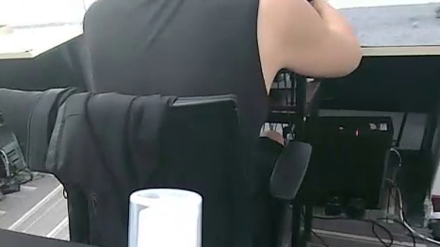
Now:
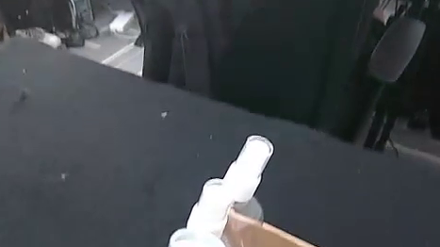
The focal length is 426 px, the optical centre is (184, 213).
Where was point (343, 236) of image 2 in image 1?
out of view
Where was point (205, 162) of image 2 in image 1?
out of view
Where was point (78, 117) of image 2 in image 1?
out of view
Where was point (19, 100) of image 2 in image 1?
out of view
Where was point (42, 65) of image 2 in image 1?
out of view
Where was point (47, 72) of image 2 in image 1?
out of view
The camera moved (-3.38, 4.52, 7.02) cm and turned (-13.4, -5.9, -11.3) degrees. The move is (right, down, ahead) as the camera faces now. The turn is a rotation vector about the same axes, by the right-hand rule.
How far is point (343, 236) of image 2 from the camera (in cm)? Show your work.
Same point in image 1: out of view, so can't triangulate
Depth ~ 37.2 cm
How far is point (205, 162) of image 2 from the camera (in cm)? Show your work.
Same point in image 1: out of view, so can't triangulate
Depth ~ 43.8 cm
